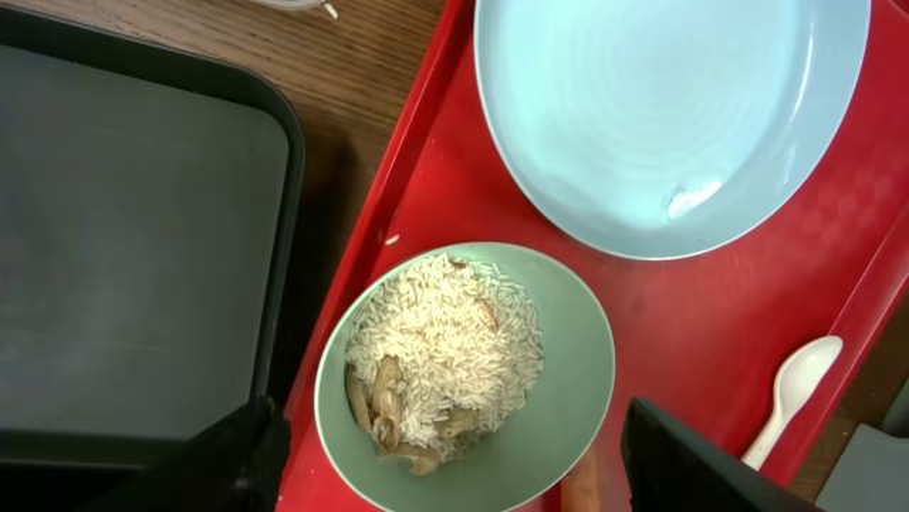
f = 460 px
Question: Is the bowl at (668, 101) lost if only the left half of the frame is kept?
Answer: Yes

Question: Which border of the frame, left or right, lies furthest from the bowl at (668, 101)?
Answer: Left

